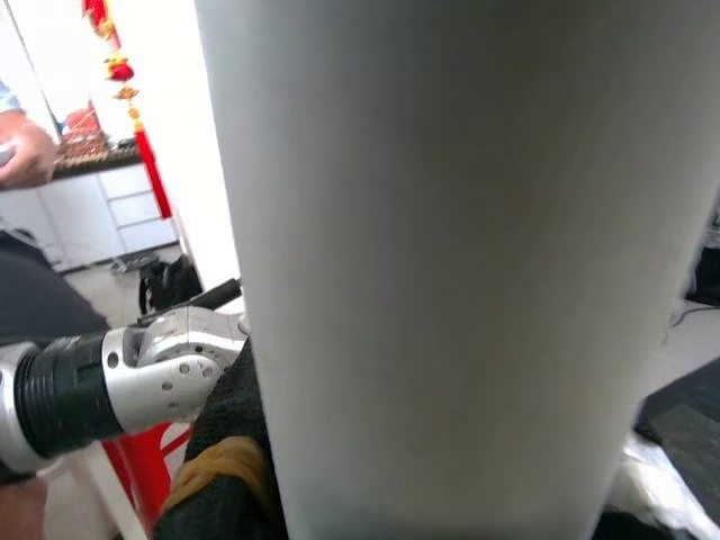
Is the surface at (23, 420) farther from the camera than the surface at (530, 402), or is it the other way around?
the surface at (23, 420)
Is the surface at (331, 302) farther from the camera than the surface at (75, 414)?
nope
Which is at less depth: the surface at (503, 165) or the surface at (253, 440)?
the surface at (503, 165)
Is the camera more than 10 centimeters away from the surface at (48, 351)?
yep
